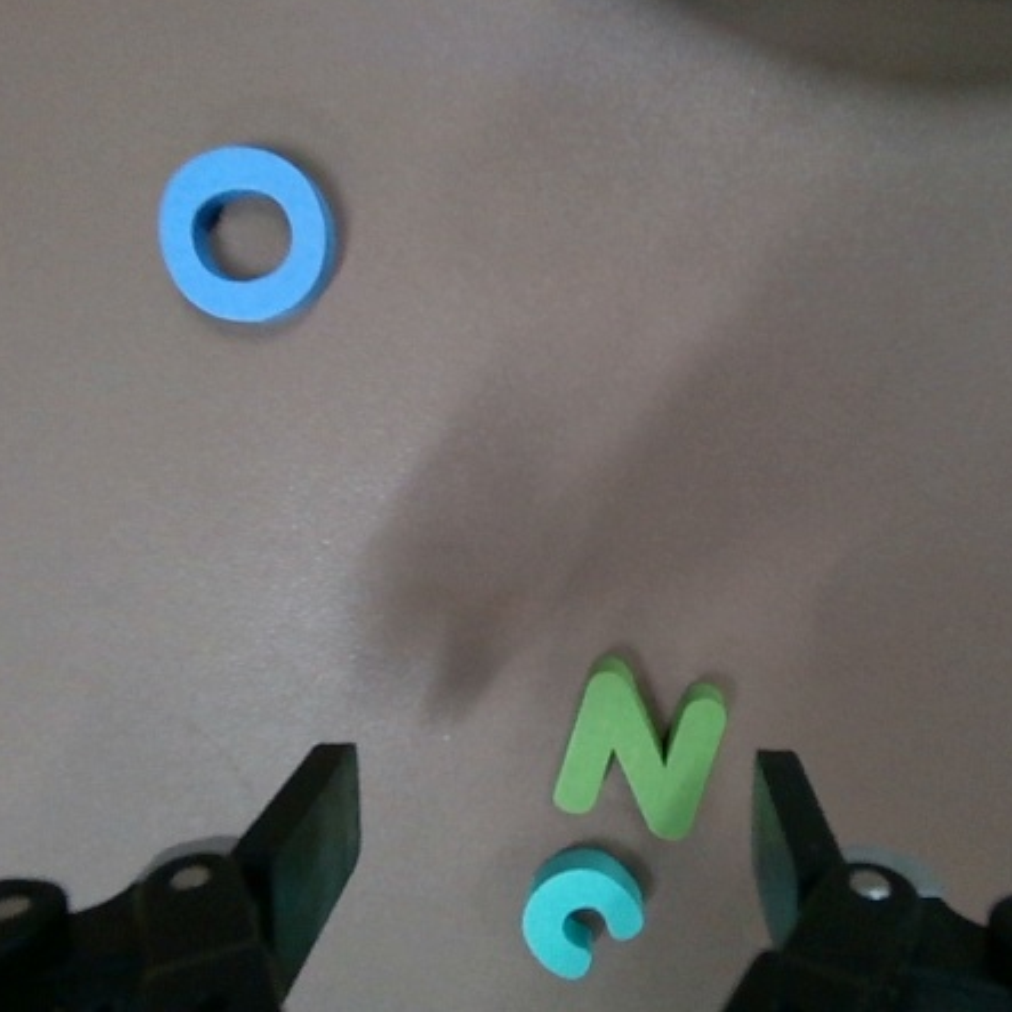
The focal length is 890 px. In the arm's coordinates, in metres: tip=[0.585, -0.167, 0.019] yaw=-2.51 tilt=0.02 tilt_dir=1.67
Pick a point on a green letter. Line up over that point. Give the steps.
Green letter: pixel (615, 727)
Going straight down, the gripper lands at: (561, 766)
Offset right in the image ~ 0.011 m
Offset up in the image ~ 0.009 m
Image right, in the arm's axes = (cos(yaw), sin(yaw)) = (cos(-2.51), sin(-2.51)) = (-0.807, -0.590)
Image up, in the arm's axes = (-sin(yaw), cos(yaw)) = (0.590, -0.807)
Move = offset right * image right + offset up * image up = 0.011 * (-0.807, -0.590) + 0.009 * (0.590, -0.807) = (-0.004, -0.014) m
Target = tip + move = (0.585, -0.167) + (-0.004, -0.014) = (0.581, -0.181) m
Distance to move = sqrt((-0.004)**2 + (-0.014)**2) = 0.015 m
Lined up before moving (within 0.02 m)? 0.015 < 0.02, so yes
